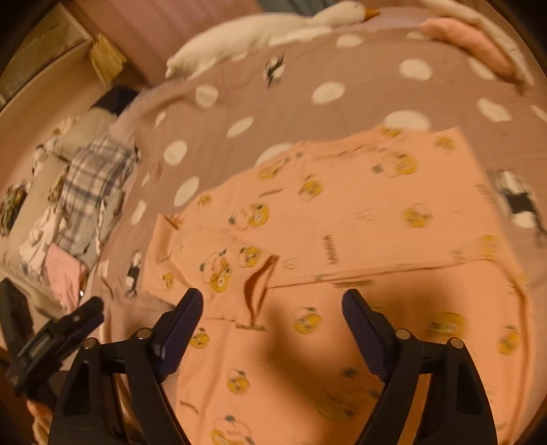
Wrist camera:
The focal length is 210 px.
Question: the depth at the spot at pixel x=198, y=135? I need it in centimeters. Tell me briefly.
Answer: The depth of the spot at pixel x=198, y=135 is 48 cm.

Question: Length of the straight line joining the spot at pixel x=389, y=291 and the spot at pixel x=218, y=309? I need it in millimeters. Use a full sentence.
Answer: The vector from the spot at pixel x=389, y=291 to the spot at pixel x=218, y=309 has a length of 166 mm.

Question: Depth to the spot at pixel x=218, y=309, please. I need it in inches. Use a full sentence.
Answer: The camera sees the spot at pixel x=218, y=309 at a depth of 8 in.

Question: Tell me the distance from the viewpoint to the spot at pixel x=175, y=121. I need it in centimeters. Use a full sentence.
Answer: In this image, the depth of the spot at pixel x=175, y=121 is roughly 49 cm.

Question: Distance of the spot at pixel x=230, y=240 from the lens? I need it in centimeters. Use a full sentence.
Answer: The estimated depth of the spot at pixel x=230, y=240 from the camera is 24 cm.

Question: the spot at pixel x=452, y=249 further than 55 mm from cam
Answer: Yep.

